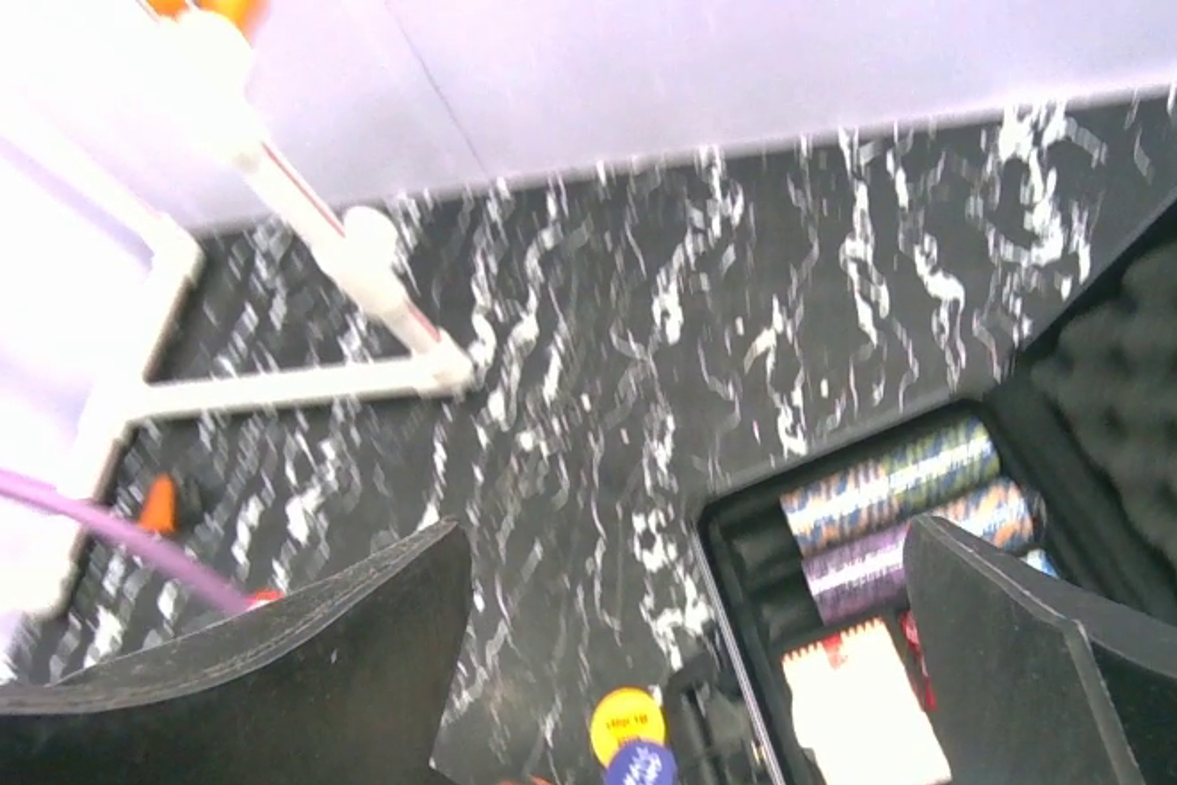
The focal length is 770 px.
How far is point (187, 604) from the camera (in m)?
0.629
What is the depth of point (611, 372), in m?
0.627
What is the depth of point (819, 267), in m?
0.622
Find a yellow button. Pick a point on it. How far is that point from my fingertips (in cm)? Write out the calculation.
Where the fingertips would meet: pixel (658, 526), depth ≈ 14.9 cm
Yellow button: pixel (627, 716), depth ≈ 49.5 cm
Ahead = object depth - fingertip depth = 49.5 - 14.9 = 34.6 cm
Right of the fingertips ≈ -3.8 cm
Down from the fingertips ≈ 16.3 cm
Distance = √(ahead² + right² + down²) = √(34.6² + (-3.8)² + 16.3²) = 38.4 cm
